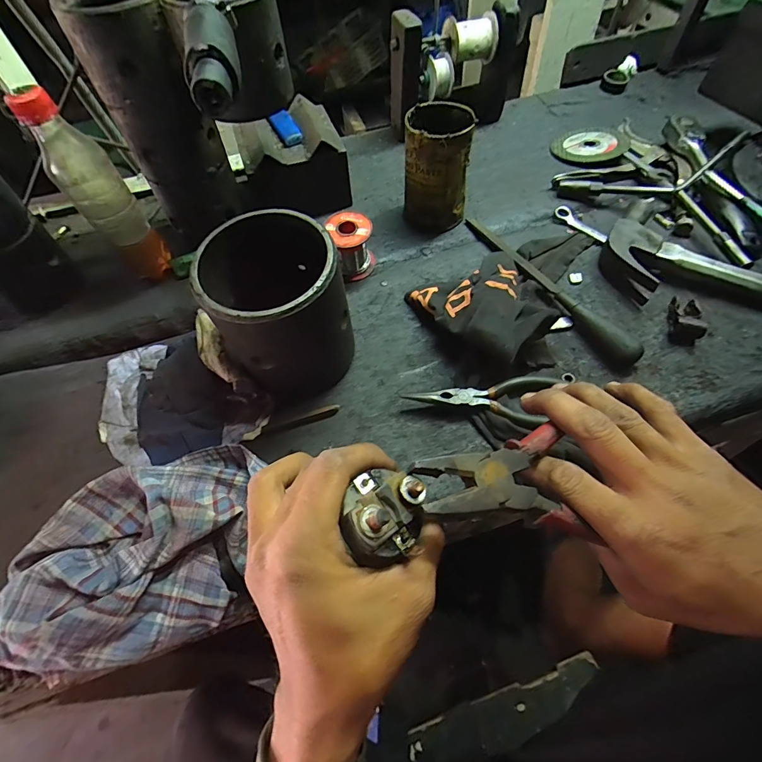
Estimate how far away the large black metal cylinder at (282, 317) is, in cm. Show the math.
Edge pixels: (279, 209), (279, 402)
Real span ~ 17.3 cm
Span in pixels = 402 - 209 = 193 px
Focal length ~ 400 px
Distance = focal length * real span / span in pixels = 400 * 17.3 / 193 = 35.9 cm
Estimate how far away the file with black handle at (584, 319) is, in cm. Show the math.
Edge pixels: (466, 226), (641, 357)
Real span ~ 23.4 cm
Span in pixels = sqrt((641 - 466)**2 + (357 - 226)**2) = 219 px
Distance = focal length * real span / span in pixels = 400 * 23.4 / 219 = 42.7 cm
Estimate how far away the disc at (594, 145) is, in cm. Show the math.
Edge pixels: (549, 147), (628, 147)
Real span ~ 11.2 cm
Span in pixels = 628 - 549 = 79 px
Distance = focal length * real span / span in pixels = 400 * 11.2 / 79 = 56.7 cm
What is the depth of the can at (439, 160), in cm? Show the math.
Edge pixels: (440, 101), (439, 234)
Real span ~ 15.3 cm
Span in pixels = sqrt((440 - 439)**2 + (234 - 101)**2) = 133 px
Distance = focal length * real span / span in pixels = 400 * 15.3 / 133 = 46.0 cm
